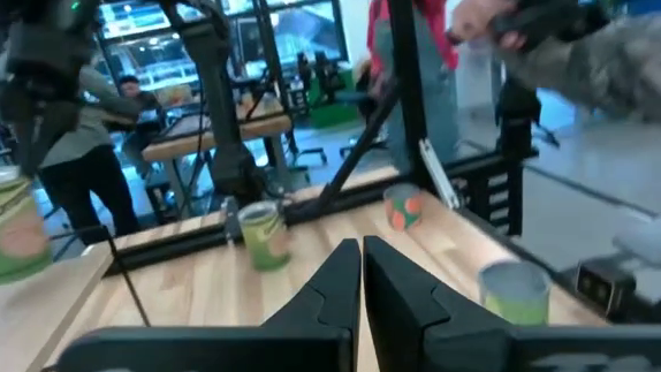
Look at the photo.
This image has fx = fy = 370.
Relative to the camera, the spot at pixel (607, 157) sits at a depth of 2.9 m.
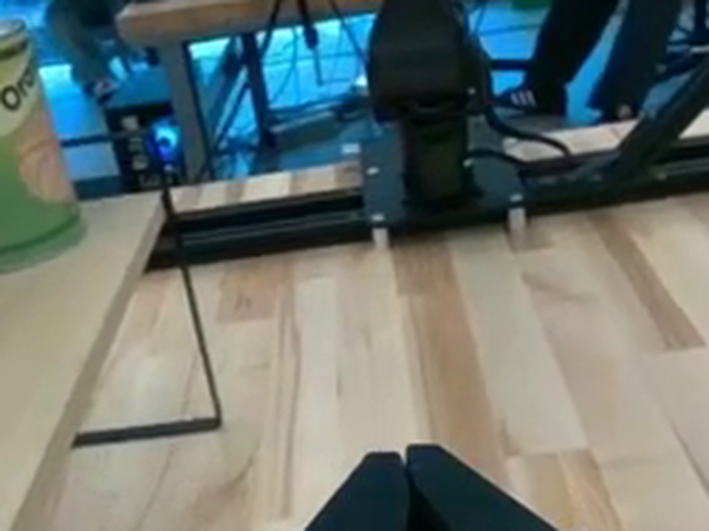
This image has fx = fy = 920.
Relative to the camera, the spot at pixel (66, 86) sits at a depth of 3.8 m.
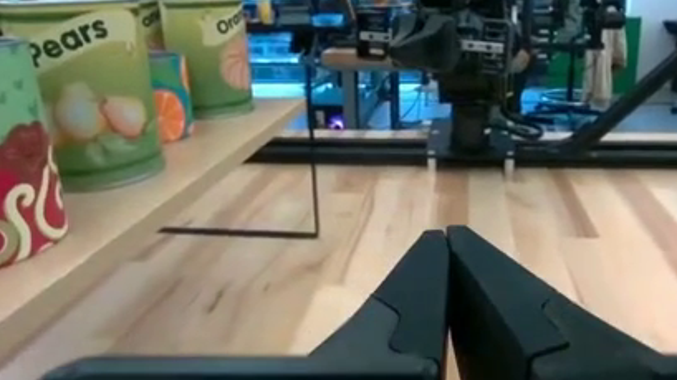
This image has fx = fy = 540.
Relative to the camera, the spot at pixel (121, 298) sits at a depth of 0.5 m.
